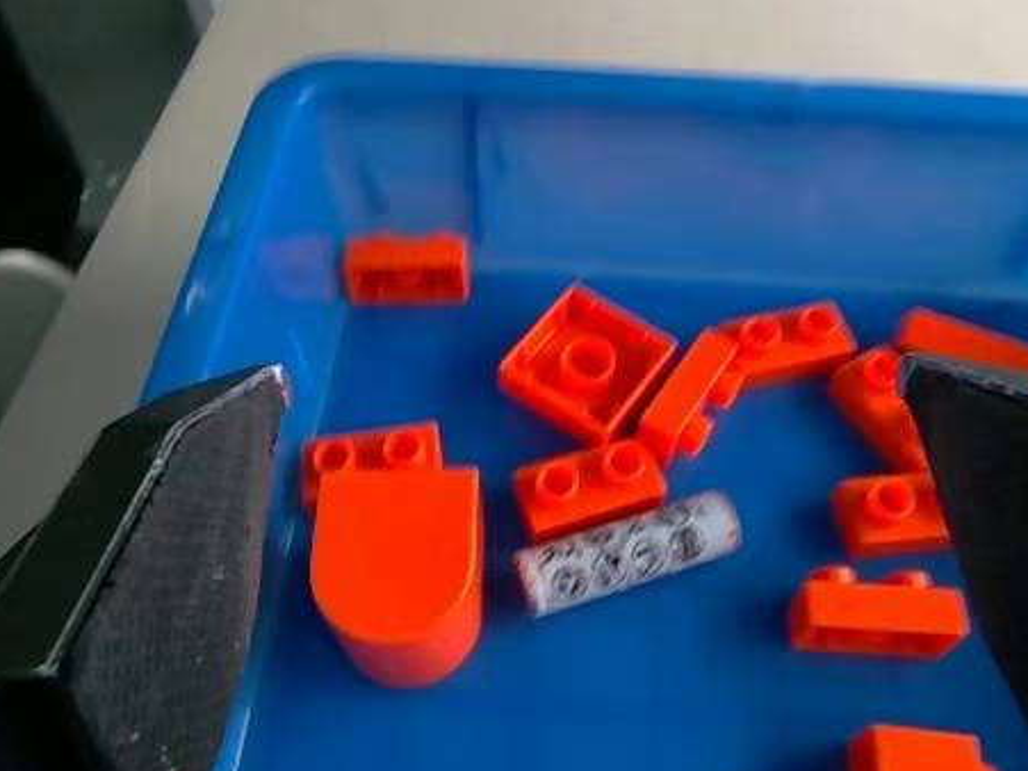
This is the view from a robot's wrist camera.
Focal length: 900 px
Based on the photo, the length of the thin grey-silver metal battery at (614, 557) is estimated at 5 cm.
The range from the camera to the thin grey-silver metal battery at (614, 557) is 18 cm.
